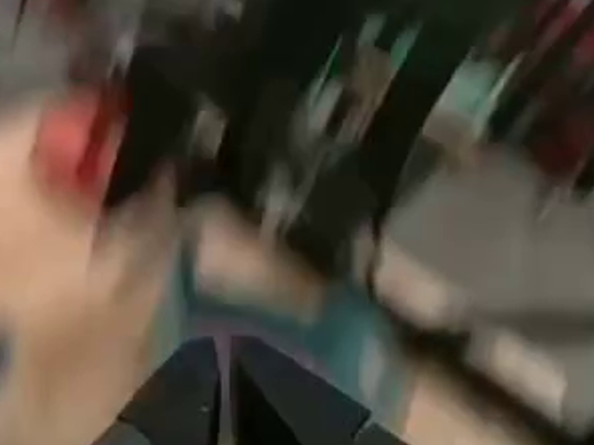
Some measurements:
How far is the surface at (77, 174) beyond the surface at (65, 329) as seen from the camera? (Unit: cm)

15.0 cm

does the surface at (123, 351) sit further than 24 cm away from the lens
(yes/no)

yes

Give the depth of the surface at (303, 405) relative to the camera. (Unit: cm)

7.9 cm

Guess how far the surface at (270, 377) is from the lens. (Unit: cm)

8.8 cm

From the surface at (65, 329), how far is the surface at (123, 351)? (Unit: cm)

5.4 cm

